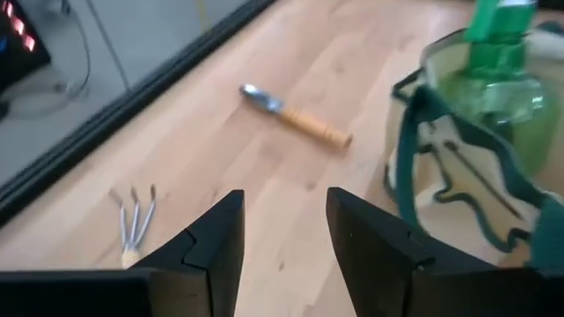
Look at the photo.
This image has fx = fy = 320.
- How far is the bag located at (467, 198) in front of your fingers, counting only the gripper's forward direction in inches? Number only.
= 2.8
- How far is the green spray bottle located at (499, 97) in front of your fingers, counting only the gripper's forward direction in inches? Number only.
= 4.6
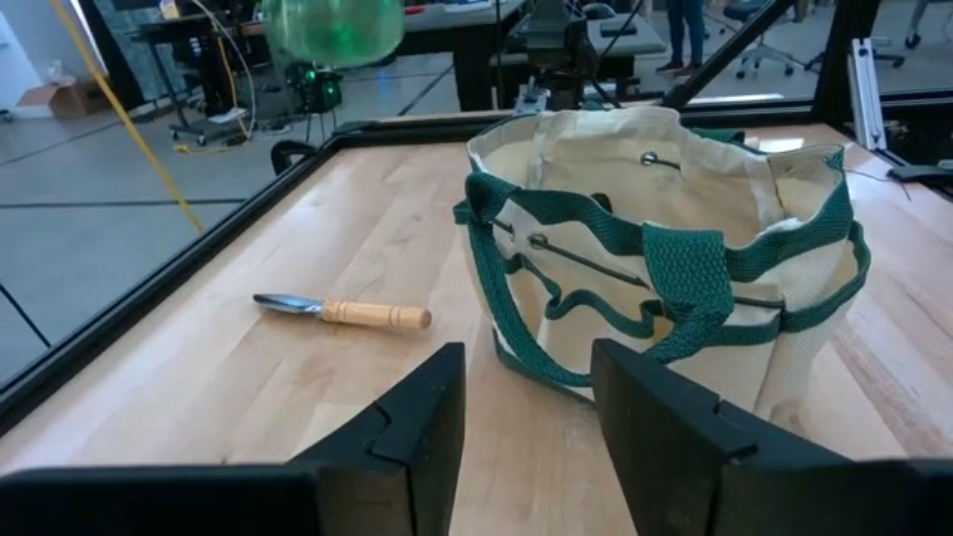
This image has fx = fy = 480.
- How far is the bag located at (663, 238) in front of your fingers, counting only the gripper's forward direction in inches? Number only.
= 2.0
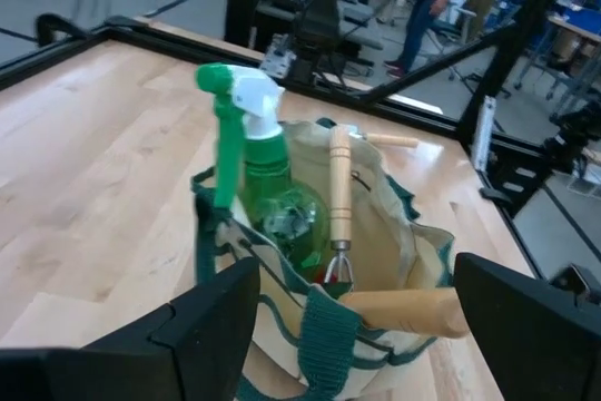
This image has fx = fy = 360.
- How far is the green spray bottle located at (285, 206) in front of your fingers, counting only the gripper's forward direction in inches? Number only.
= 5.4
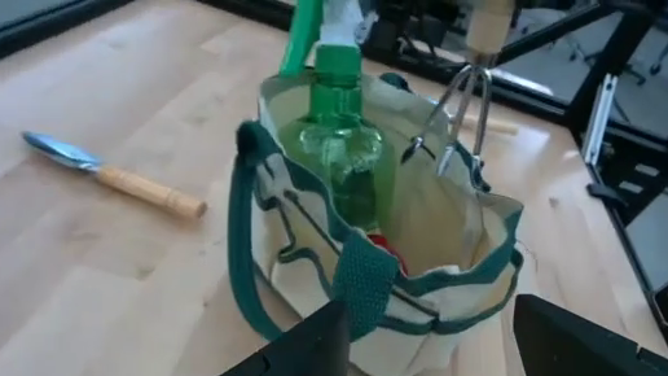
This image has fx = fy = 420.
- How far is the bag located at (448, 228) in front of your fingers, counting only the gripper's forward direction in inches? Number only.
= 7.2
